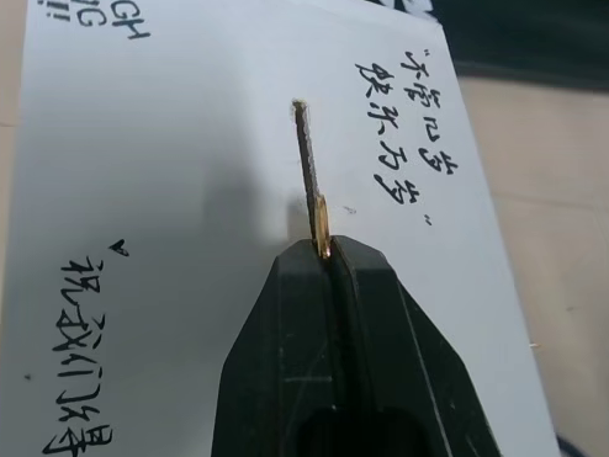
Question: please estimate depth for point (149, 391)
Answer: 8.7 centimeters

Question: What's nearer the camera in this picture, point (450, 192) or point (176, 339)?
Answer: point (176, 339)

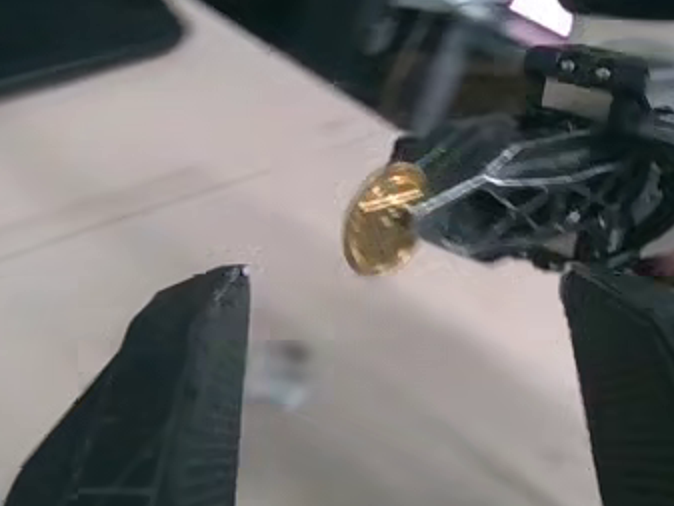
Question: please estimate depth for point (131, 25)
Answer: 67.0 centimeters

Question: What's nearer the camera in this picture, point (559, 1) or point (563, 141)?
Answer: point (563, 141)

